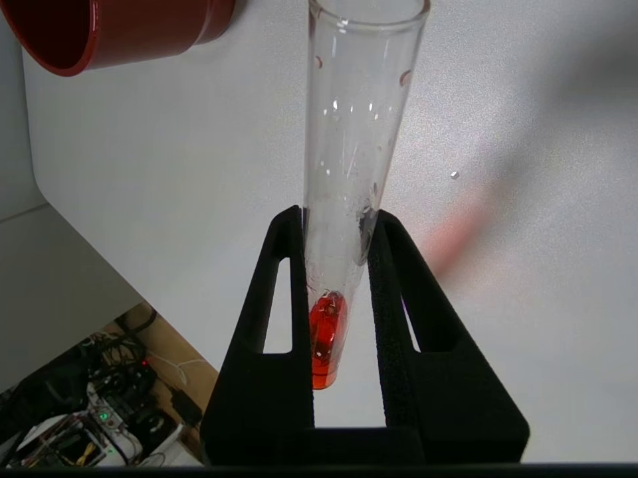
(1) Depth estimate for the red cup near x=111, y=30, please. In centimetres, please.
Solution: 17.6 cm
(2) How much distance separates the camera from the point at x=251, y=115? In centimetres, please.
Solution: 26.4 cm
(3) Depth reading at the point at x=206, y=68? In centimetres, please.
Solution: 26.9 cm
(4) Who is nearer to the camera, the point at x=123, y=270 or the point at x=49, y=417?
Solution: the point at x=123, y=270
